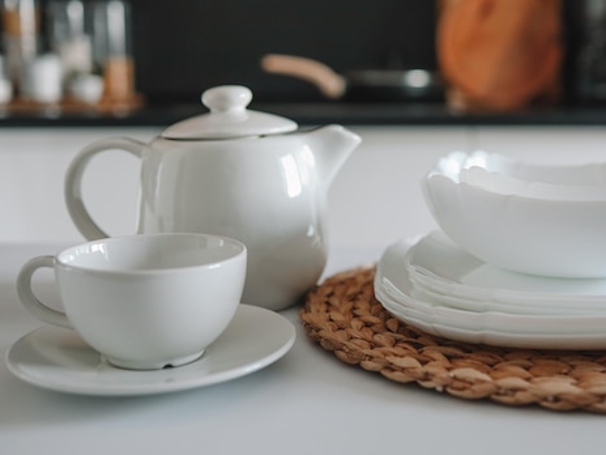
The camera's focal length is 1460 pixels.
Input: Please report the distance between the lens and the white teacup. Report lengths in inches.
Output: 33.9
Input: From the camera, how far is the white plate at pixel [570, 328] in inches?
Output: 35.4
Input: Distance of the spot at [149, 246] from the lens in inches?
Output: 37.5
